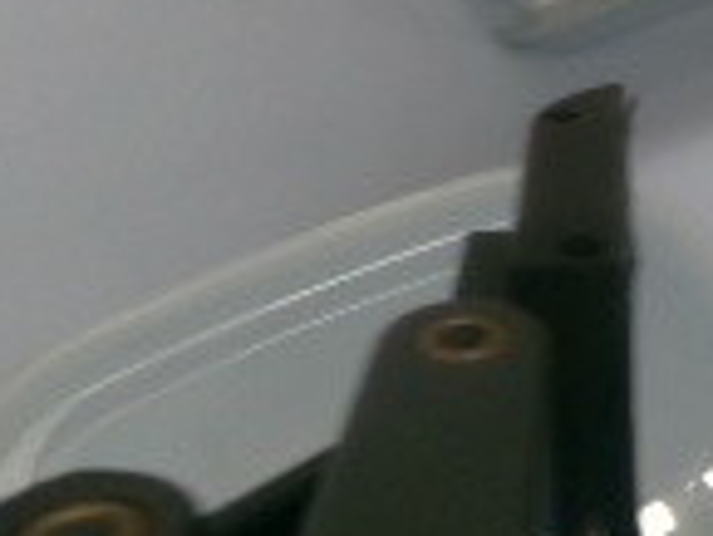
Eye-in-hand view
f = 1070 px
Q: Check whether the distance from the camera to the surface at (267, 100) exceeds 12 centimetres.
A: Yes
Q: Does the surface at (361, 61) sit beyond the 60 centimetres mark from the camera?
A: No
Q: Given the surface at (17, 302) and the surface at (81, 41), return the one farther from the camera.
A: The surface at (81, 41)
Q: What's the range from the camera to the surface at (282, 504)?
A: 7.3 centimetres
